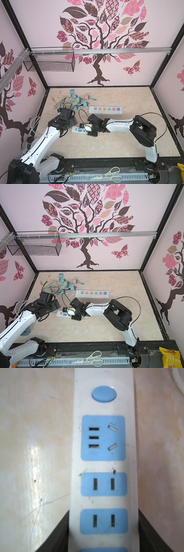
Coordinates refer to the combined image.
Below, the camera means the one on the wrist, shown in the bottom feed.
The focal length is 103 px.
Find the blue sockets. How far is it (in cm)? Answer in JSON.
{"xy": [103, 438], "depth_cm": 8.0}
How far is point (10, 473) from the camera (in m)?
0.10
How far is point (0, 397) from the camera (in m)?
0.10
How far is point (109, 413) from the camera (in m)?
0.08
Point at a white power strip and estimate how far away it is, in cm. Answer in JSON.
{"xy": [104, 466], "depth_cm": 7.7}
